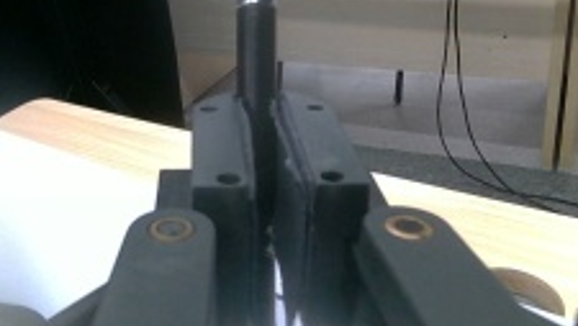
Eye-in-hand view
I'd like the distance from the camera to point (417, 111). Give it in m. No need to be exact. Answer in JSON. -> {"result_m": 1.8}
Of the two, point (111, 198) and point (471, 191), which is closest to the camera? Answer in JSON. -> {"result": "point (111, 198)"}
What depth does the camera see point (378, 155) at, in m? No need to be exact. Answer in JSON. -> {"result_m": 1.7}
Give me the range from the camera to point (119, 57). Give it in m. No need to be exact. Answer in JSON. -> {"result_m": 1.5}
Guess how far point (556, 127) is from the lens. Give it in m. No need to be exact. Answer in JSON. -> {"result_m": 1.4}
